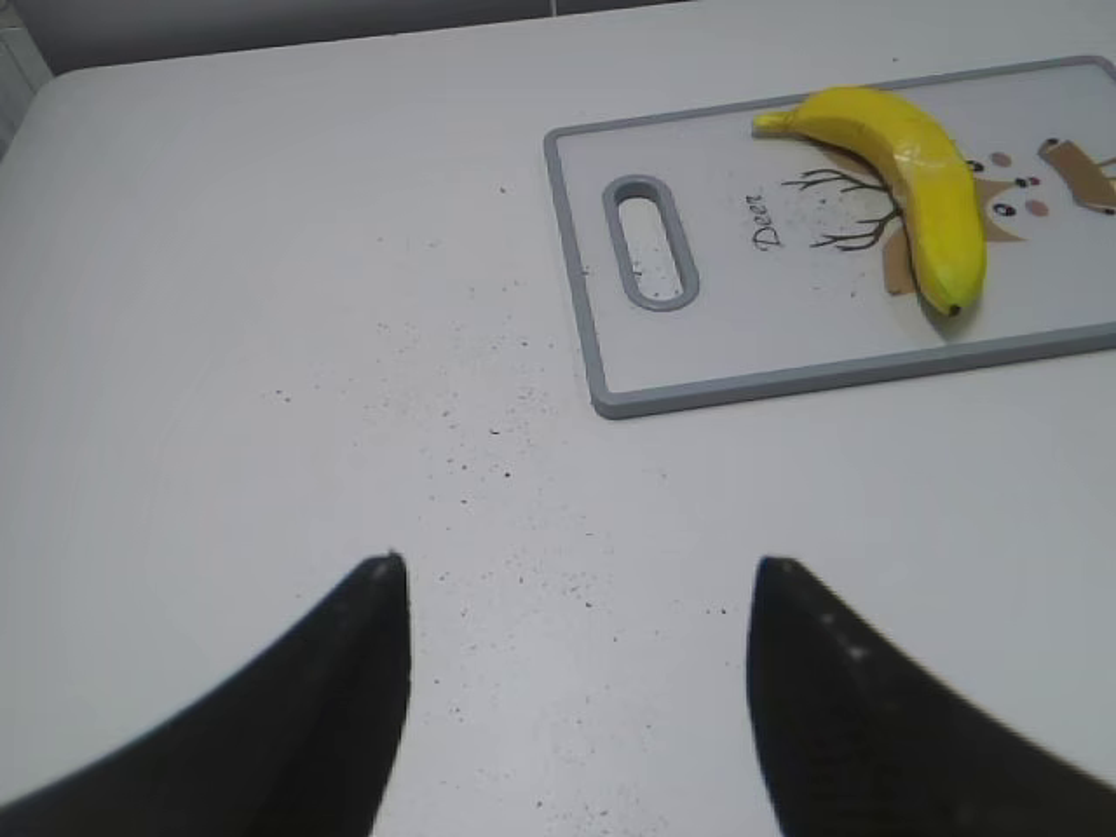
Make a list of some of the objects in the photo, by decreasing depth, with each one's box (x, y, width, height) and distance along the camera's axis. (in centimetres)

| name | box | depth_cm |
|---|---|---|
| gray cutting board | [544, 58, 572, 360] | 45.9 |
| yellow banana | [753, 87, 232, 229] | 43.6 |

